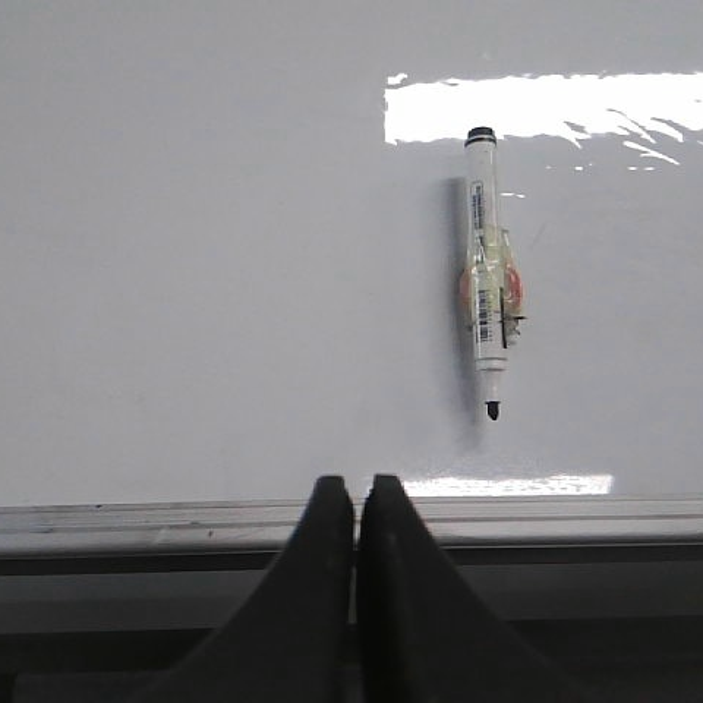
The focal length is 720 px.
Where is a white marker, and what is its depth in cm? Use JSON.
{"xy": [492, 289], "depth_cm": 31.9}
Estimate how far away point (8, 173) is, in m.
0.35
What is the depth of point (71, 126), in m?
0.35
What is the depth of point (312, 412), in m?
0.33
